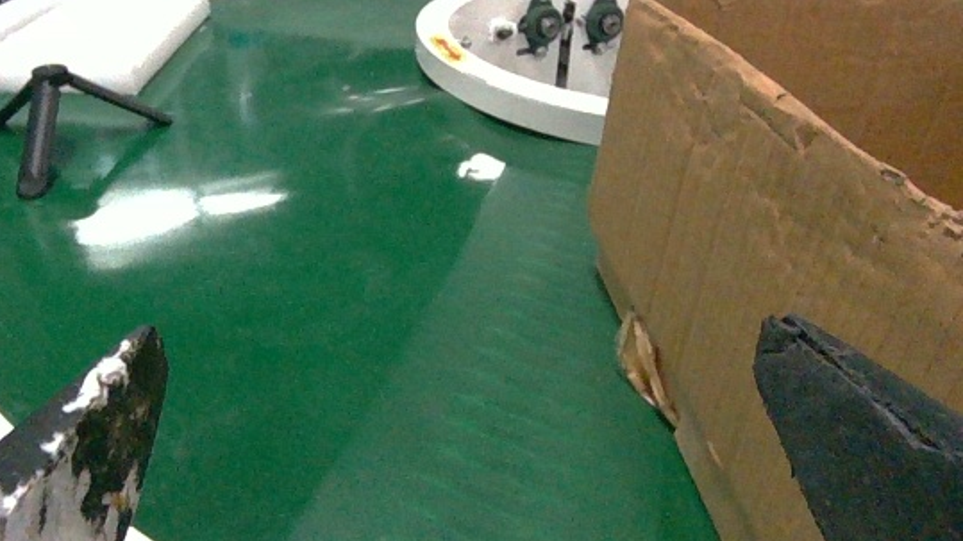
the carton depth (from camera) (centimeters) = 26
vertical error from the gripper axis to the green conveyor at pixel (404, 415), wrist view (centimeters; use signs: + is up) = -23
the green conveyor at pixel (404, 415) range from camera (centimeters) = 39
